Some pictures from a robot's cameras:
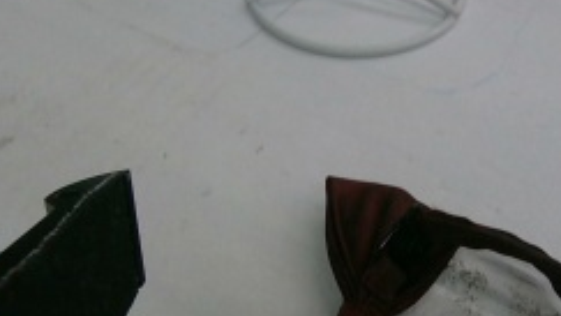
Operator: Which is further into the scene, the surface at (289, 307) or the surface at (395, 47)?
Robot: surface at (395, 47)
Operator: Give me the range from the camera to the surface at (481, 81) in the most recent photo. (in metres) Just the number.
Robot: 0.259
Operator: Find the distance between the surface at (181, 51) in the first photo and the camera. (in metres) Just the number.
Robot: 0.294
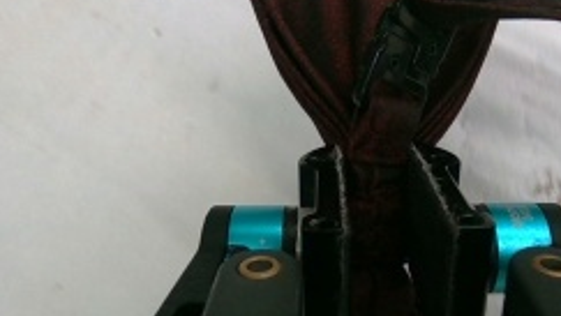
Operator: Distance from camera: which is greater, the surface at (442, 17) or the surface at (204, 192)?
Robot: surface at (204, 192)
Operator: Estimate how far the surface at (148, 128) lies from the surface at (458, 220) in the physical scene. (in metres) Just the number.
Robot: 0.124
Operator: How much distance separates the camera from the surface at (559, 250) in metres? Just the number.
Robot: 0.068
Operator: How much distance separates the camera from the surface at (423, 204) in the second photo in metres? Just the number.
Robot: 0.089
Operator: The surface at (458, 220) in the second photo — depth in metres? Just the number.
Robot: 0.075
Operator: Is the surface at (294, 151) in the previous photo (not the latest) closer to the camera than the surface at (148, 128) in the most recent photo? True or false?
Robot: False.
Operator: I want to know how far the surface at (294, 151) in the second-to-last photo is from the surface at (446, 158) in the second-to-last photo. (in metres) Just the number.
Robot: 0.071
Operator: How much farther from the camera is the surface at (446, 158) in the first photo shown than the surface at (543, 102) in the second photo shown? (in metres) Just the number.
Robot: 0.079
